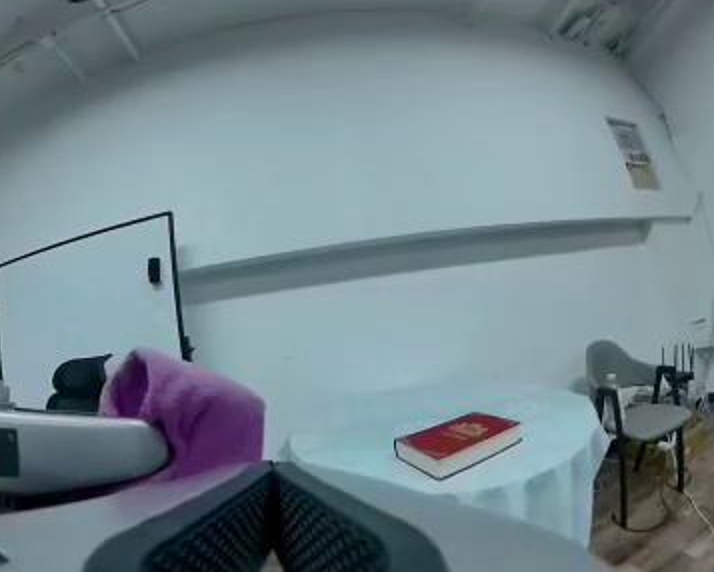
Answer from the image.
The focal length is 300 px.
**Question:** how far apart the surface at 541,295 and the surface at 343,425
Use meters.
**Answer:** 1.35 m

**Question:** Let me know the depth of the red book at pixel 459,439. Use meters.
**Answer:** 0.66 m

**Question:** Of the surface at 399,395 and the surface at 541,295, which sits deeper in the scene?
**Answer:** the surface at 541,295

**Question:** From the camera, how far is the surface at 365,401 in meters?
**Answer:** 1.31 m

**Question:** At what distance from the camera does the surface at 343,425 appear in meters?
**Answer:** 1.02 m

